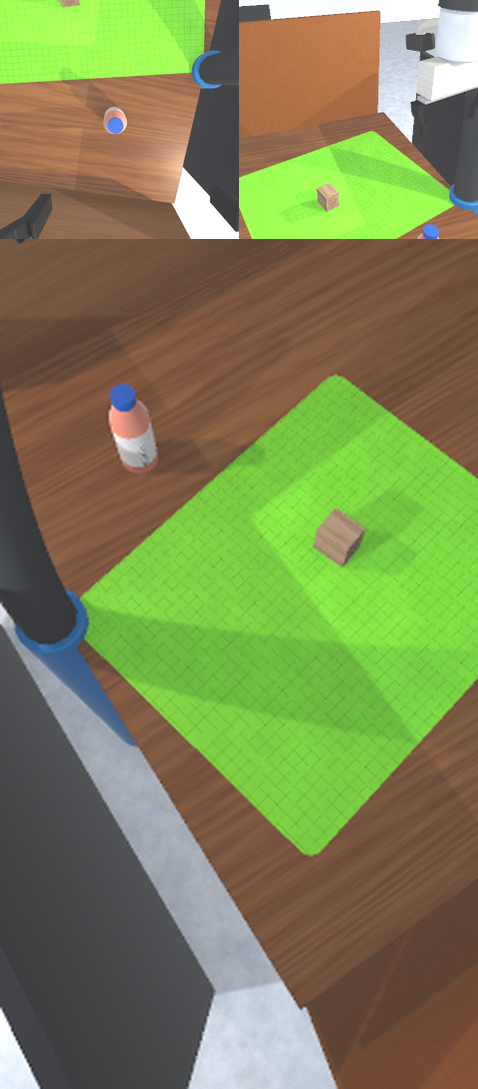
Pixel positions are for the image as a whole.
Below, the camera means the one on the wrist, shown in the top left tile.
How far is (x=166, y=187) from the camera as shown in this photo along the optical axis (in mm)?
520

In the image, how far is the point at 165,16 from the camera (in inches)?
17.53

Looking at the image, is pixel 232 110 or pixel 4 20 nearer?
pixel 4 20

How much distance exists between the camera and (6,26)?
43.1cm

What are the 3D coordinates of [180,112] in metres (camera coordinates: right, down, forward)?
(0.159, -0.019, 0.486)

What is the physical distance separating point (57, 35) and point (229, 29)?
1.951ft

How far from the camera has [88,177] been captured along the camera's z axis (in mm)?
503

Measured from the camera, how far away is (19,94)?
1.503 feet

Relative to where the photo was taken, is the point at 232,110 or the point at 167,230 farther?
the point at 232,110

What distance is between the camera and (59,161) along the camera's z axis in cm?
49.2

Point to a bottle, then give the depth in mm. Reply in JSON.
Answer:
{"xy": [114, 120], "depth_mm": 351}

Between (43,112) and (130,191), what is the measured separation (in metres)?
0.317

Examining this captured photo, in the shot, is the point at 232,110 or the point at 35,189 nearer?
the point at 35,189

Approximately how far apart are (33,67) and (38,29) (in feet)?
0.290

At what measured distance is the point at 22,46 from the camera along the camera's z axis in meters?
0.440

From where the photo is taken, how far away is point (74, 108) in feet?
1.544

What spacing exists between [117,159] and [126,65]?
24.6 cm

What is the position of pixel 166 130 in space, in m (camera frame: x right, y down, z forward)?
(0.125, 0.028, 0.492)
